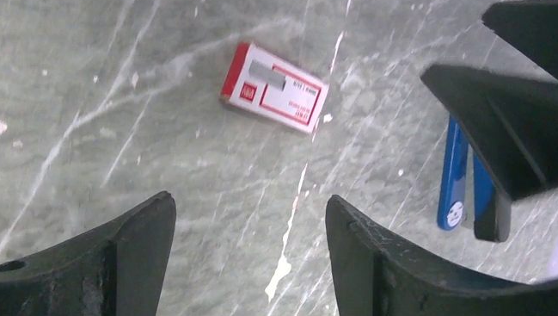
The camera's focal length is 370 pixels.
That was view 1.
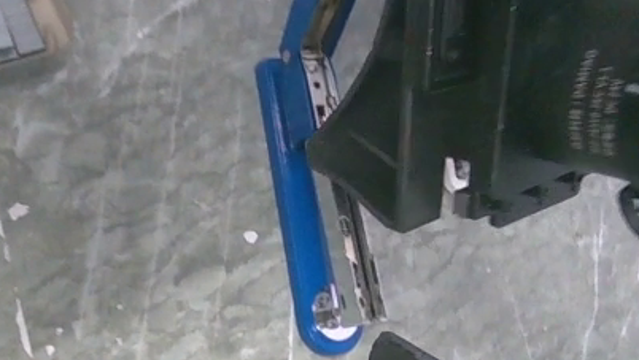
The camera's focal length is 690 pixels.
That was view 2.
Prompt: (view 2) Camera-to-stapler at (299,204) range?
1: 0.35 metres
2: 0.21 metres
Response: 1

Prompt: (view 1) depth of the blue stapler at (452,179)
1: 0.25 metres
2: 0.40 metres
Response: 2

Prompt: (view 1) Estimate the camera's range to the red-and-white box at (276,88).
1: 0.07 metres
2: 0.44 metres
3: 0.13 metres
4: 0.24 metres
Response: 4

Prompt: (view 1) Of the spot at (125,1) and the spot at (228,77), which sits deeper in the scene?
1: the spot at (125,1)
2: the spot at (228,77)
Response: 2

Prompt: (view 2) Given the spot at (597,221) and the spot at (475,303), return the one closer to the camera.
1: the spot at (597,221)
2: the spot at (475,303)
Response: 2

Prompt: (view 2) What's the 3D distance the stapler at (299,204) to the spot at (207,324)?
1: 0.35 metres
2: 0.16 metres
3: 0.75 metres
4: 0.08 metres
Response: 4

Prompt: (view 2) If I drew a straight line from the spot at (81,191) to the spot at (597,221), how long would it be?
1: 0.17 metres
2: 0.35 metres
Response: 2

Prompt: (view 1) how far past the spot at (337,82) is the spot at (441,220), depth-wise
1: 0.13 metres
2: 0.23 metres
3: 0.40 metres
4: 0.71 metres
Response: 1

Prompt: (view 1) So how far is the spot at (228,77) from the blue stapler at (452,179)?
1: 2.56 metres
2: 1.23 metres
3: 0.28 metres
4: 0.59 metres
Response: 3

